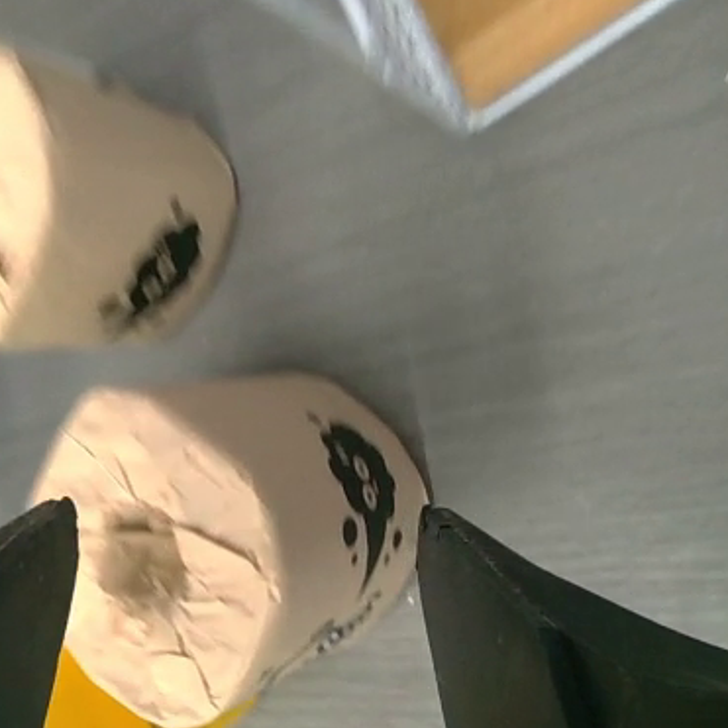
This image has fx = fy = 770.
> Were the white paper-wrapped paper towel roll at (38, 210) dragged directly toward the gripper, would it drift right or left in this view?
[A] right
[B] left
[A]
> Looking through the wrist camera, on which side of the gripper would you not find the white paper-wrapped paper towel roll: right or left?
[A] left
[B] right
[B]
